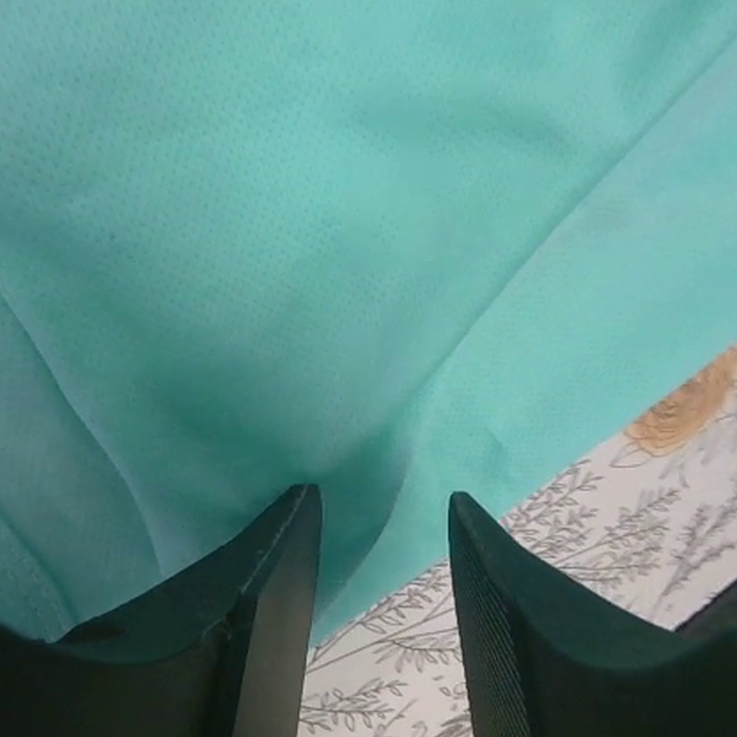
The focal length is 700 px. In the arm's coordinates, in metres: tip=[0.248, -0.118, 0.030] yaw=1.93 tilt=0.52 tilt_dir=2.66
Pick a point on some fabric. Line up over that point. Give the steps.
Fabric: pixel (183, 254)
Where the gripper would land: (358, 473)
Gap right in the image ~ -0.031 m
Gap up in the image ~ 0.054 m
Image right, in the arm's axes = (cos(yaw), sin(yaw)) = (cos(1.93), sin(1.93)) = (-0.352, 0.936)
Image up, in the arm's axes = (-sin(yaw), cos(yaw)) = (-0.936, -0.352)
Move = gap right * image right + gap up * image up = -0.031 * (-0.352, 0.936) + 0.054 * (-0.936, -0.352) = (-0.040, -0.048) m
Goal = tip + move = (0.248, -0.118) + (-0.040, -0.048) = (0.208, -0.166) m
Distance to move = sqrt((-0.040)**2 + (-0.048)**2) = 0.062 m
Already lined up (within 0.02 m)? 0.062 >= 0.02, so no
